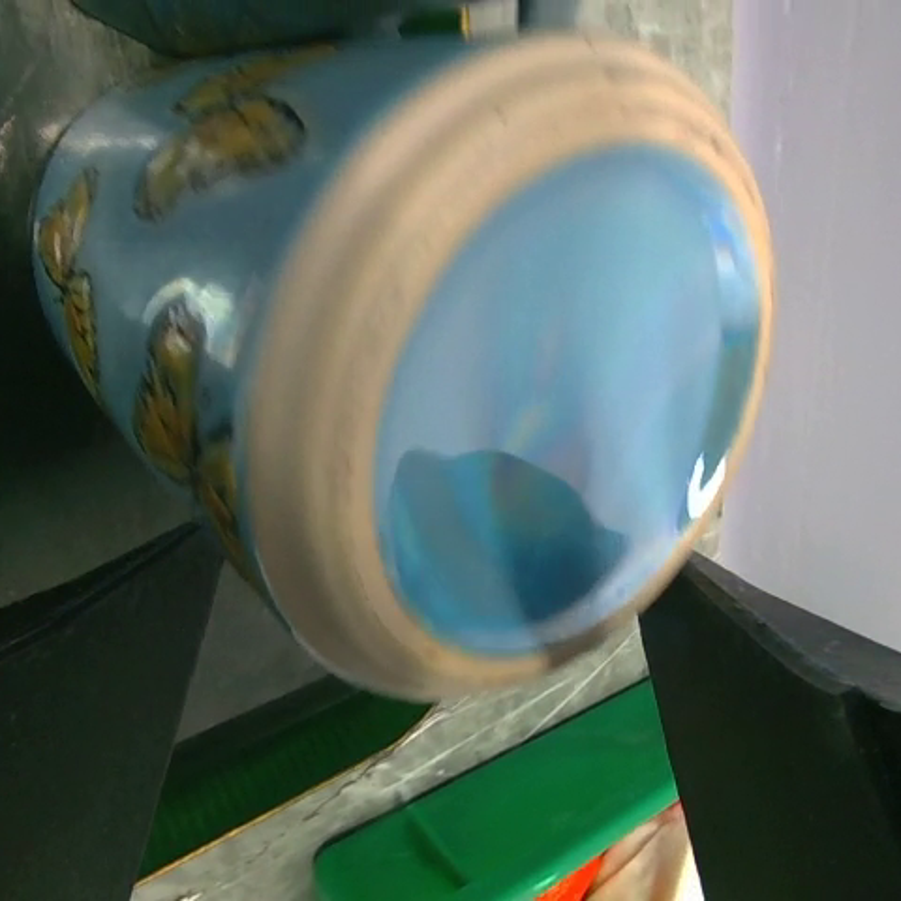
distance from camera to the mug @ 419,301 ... 6.9 cm
